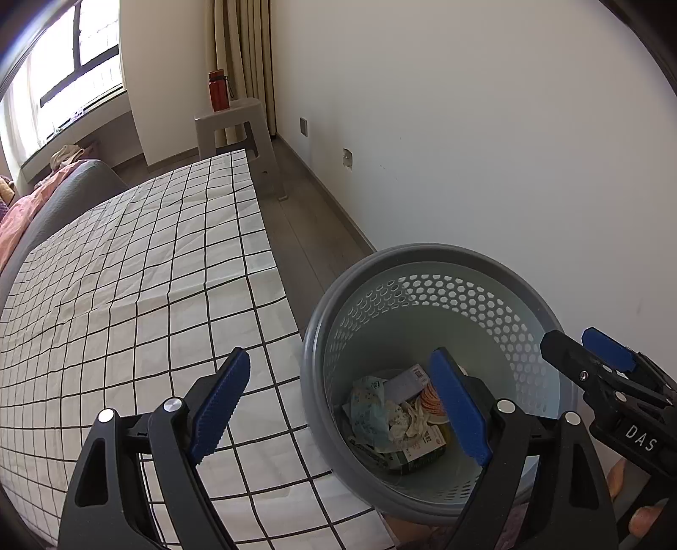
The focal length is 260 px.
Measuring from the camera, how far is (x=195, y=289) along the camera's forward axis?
246 millimetres

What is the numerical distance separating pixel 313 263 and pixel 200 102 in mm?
1580

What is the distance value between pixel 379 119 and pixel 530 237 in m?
0.475

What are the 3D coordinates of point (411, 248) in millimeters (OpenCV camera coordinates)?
(73, -41, 258)

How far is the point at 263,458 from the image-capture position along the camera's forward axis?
0.501 feet

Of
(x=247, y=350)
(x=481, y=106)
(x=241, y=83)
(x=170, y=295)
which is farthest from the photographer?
(x=241, y=83)

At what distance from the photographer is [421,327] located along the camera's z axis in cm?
34.3

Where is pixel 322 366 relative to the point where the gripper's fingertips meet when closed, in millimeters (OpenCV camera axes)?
(-13, 20, 51)

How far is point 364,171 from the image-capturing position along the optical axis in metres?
0.738

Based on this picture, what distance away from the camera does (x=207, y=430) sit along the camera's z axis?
0.065 meters

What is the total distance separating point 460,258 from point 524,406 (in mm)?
189

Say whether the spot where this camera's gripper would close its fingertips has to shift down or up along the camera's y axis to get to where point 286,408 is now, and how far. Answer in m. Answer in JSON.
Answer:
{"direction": "down", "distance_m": 0.054}

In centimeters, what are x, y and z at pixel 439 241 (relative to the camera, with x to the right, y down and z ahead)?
(22.0, -10.5, 54.0)

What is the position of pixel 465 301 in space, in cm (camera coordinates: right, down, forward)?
(15.5, 1.5, 29.6)

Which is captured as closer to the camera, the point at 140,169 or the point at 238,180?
the point at 238,180

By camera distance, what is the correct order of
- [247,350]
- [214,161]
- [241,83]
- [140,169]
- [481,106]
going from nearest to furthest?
[247,350]
[481,106]
[214,161]
[241,83]
[140,169]

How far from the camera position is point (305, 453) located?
156mm

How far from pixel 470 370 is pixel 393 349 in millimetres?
120

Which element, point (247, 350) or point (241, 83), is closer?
point (247, 350)

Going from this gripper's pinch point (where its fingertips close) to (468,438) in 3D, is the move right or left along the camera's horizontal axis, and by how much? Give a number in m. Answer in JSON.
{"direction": "right", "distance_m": 0.043}

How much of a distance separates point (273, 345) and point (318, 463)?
0.103 metres

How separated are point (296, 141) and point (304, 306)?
1.001 meters

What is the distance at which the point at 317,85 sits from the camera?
2.585 ft

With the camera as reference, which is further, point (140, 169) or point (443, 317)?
point (140, 169)

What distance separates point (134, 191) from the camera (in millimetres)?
412

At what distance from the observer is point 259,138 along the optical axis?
2.917ft

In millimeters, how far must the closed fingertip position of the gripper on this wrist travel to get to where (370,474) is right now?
81
